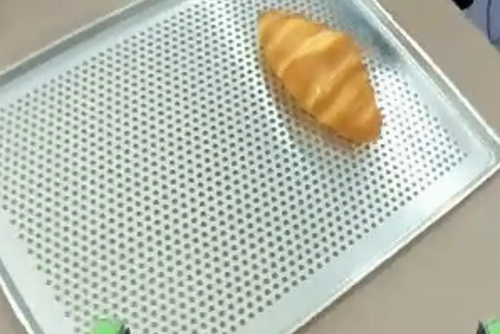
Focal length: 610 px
Would the perforated metal tray @ (x=140, y=180) have to move rightward in the picture to reach its centre?

yes

Would a sleeve tailored to the croissant be too loose on the perforated metal tray @ (x=140, y=180)?

no

